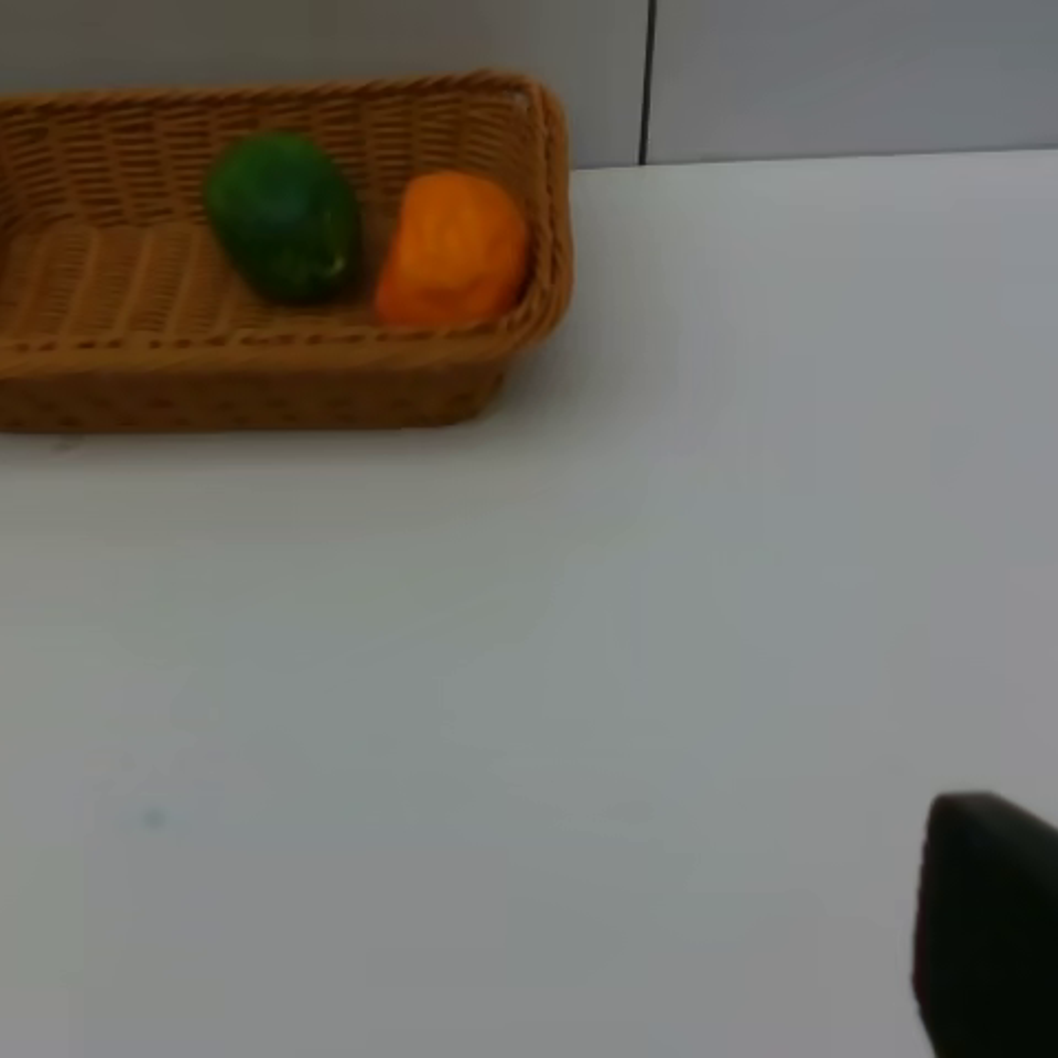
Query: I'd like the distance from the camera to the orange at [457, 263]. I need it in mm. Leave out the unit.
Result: 507
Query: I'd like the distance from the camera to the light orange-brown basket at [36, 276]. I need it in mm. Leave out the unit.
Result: 643
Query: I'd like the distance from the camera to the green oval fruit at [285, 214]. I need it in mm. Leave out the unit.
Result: 561
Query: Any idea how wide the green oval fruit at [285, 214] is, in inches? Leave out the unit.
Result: 2.3
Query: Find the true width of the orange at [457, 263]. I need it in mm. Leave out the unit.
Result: 53
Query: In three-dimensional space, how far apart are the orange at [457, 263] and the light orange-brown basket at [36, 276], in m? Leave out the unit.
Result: 0.237
